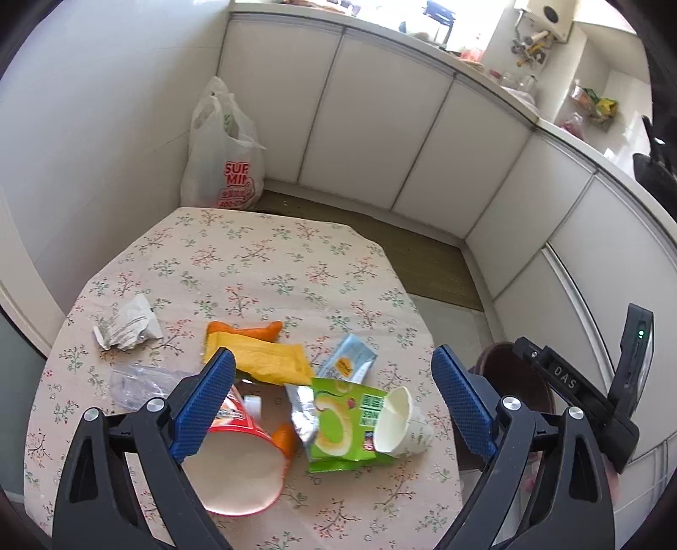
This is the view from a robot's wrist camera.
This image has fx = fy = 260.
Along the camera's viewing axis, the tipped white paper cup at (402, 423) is 263 mm out.
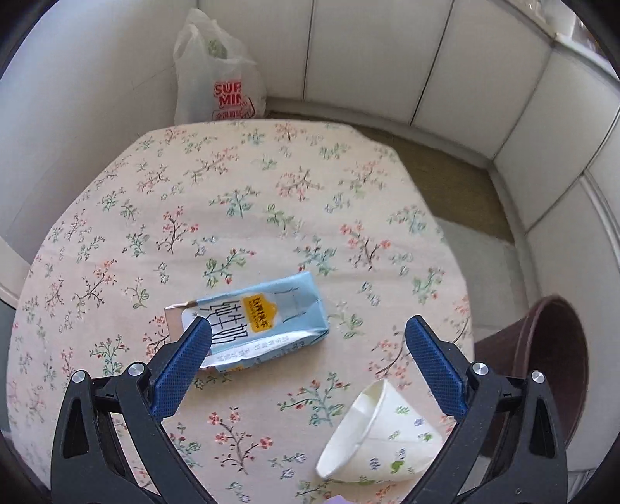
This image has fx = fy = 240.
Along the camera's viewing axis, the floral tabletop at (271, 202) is 262 mm out.
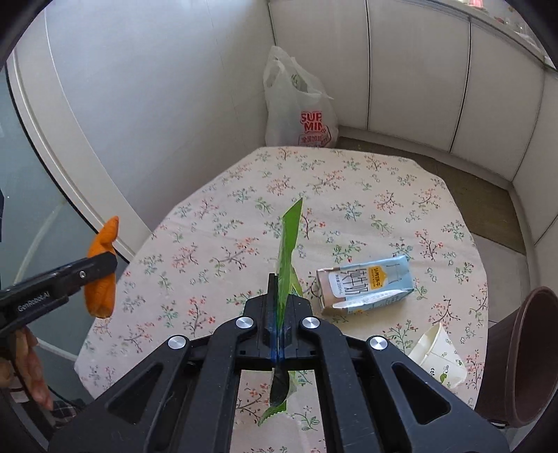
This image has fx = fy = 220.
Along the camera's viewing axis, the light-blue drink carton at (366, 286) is 243 mm out.
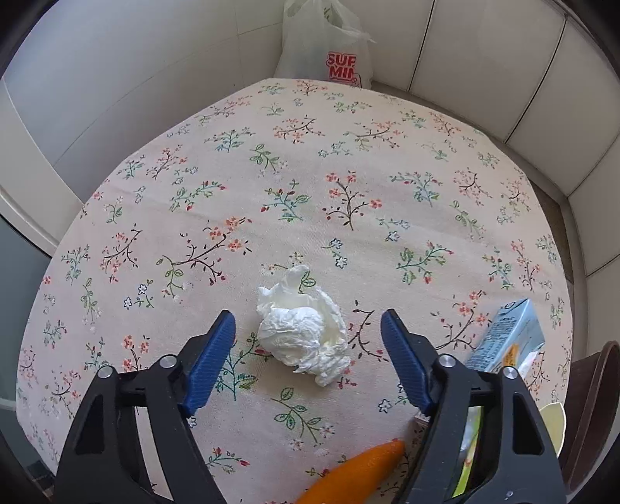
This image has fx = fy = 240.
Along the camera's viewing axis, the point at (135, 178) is 207 mm out.
